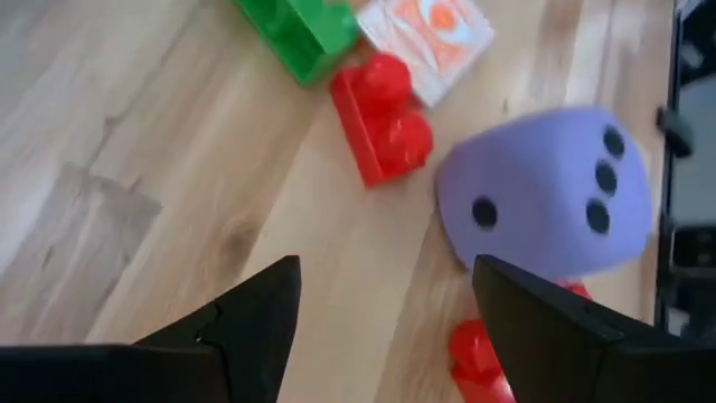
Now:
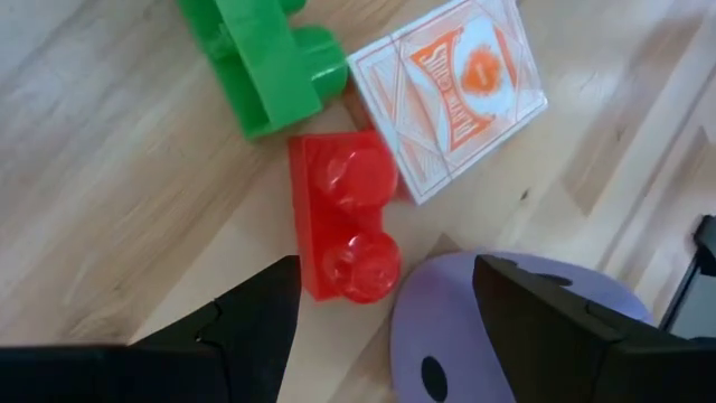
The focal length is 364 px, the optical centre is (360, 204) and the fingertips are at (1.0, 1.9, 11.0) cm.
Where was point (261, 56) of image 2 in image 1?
[309, 14]
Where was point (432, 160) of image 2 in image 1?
[430, 77]
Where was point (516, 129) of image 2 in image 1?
[479, 52]
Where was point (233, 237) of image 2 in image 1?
[310, 154]
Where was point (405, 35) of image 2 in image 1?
[386, 0]
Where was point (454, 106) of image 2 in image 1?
[431, 41]
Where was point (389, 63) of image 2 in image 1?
[381, 18]
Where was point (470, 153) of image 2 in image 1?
[454, 72]
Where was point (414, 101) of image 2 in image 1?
[404, 39]
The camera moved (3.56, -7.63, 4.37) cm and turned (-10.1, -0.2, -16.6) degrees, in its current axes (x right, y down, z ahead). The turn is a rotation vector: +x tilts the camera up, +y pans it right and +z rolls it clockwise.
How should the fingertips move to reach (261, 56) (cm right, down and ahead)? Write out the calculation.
Match in image 1: (309, 14)
Lens distortion: small
Corrected for the turn = (309, 14) rotated by (10.1, 0.2, 16.6) degrees = (377, -84)
Shift in y = -84 - 56 = -140 px
Pixels from centre = -84 - 204 = -288 px
Depth = (focal length * move down - pixels from centre * move ahead) / shift = (364 * (-7.63) - (-288) * 4.37) / (-140) = (-2777.32 - (-1258.56)) / (-140) = -1518.76 / (-140) = 10.8 cm
Right of the camera = (x - centre x) * depth / focal length = (261 - 360) * 10.8 / 364 = -2.9 cm
Down from the camera = (y - centre y) * depth / focal length = (56 - 204) * 10.8 / 364 = -4.4 cm
Offset = (right, down, depth) - fingertips = (-2.9, -4.4, 10.8) - (1.0, 1.9, 11.0) = (-3.9, -6.3, -0.2) cm
Between the fingers? no
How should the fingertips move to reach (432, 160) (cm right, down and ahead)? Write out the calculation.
Match in image 1: (430, 77)
Lens distortion: small
Corrected for the turn = (430, 77) rotated by (10.1, 0.2, 16.6) degrees = (482, 29)
Shift in y = 29 - 160 = -131 px
Pixels from centre = 29 - 204 = -175 px
Depth = (focal length * move down - pixels from centre * move ahead) / shift = (364 * (-7.63) - (-175) * 4.37) / (-131) = (-2777.32 - (-764.75)) / (-131) = -2012.57 / (-131) = 15.4 cm
Right of the camera = (x - centre x) * depth / focal length = (432 - 360) * 15.4 / 364 = 3.0 cm
Down from the camera = (y - centre y) * depth / focal length = (160 - 204) * 15.4 / 364 = -1.9 cm
Offset = (right, down, depth) - fingertips = (3.0, -1.9, 15.4) - (1.0, 1.9, 11.0) = (2.0, -3.8, 4.4) cm
Between the fingers? no
